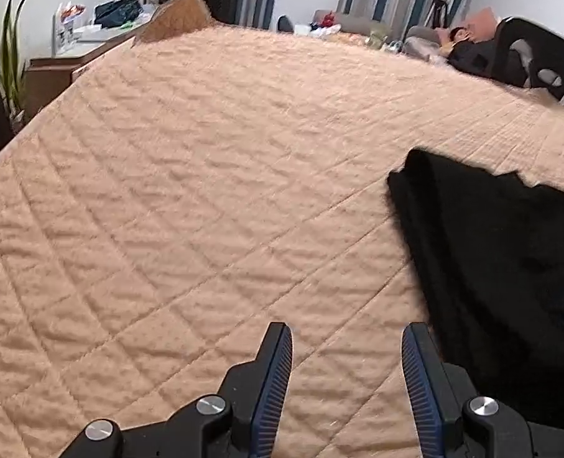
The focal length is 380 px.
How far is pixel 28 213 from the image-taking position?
0.194 m

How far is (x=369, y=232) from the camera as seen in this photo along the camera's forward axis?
223mm

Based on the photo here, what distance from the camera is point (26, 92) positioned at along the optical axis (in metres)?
1.427

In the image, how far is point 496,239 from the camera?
0.198m

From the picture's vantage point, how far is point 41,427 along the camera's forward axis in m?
0.108

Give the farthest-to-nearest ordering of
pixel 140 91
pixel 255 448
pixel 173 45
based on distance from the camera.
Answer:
pixel 173 45 > pixel 140 91 > pixel 255 448

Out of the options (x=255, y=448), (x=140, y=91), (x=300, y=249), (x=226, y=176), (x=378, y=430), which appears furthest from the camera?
(x=140, y=91)

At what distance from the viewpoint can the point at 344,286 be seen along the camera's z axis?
0.611ft

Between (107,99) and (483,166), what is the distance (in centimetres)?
36.7

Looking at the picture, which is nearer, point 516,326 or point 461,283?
point 516,326

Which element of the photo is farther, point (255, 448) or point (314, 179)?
point (314, 179)

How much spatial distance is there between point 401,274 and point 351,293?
0.110 ft

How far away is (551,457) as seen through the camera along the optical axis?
0.175 ft

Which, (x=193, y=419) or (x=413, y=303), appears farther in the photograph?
(x=413, y=303)

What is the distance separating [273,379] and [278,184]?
0.170m

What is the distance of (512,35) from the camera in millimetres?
661

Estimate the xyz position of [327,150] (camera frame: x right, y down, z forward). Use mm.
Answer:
(35, -62, 296)

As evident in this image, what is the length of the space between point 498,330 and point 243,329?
108mm

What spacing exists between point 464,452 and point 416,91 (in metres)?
0.503

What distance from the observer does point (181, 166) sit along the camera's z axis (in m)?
0.251

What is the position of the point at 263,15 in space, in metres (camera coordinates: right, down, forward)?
(-0.276, -2.341, 3.778)

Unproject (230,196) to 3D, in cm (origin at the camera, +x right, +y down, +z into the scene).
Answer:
(-3.2, -2.0, 23.3)

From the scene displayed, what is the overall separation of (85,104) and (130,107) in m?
0.050
